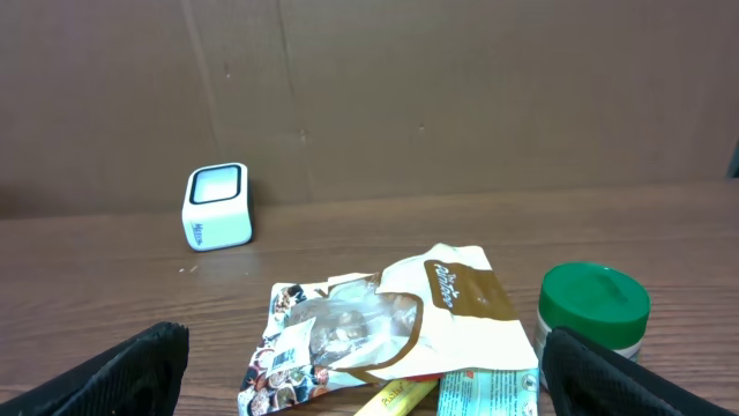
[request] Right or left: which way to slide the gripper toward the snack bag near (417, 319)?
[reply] Right
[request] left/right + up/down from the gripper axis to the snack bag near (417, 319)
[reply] 37 mm right / 118 mm down
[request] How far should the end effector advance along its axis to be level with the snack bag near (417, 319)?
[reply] 143 mm
